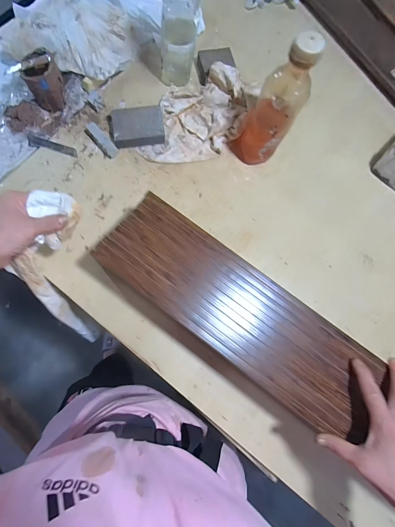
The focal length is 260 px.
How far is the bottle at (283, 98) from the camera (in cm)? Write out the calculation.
Opposite edges: (320, 34), (243, 163)
Real size ≈ 24.5 cm
Apparent size = √((320 - 243)² + (163 - 34)²) = 150 px
Depth = focal length × real size / apparent size = 260 × 24.5 / 150 = 42.5 cm
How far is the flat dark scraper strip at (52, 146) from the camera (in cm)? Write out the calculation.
Opposite edges: (27, 138), (77, 155)
Real size ≈ 10.3 cm
Apparent size = √((77 - 27)² + (155 - 138)²) = 53 px
Depth = focal length × real size / apparent size = 260 × 10.3 / 53 = 50.5 cm
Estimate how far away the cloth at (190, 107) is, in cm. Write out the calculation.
Opposite edges: (219, 62), (168, 163)
Real size ≈ 21.8 cm
Apparent size = √((219 - 168)² + (163 - 62)²) = 113 px
Depth = focal length × real size / apparent size = 260 × 21.8 / 113 = 50.2 cm
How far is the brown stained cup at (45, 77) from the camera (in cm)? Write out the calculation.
Opposite edges: (30, 53), (61, 111)
Real size ≈ 12.5 cm
Apparent size = √((61 - 30)² + (111 - 53)²) = 66 px
Depth = focal length × real size / apparent size = 260 × 12.5 / 66 = 49.2 cm
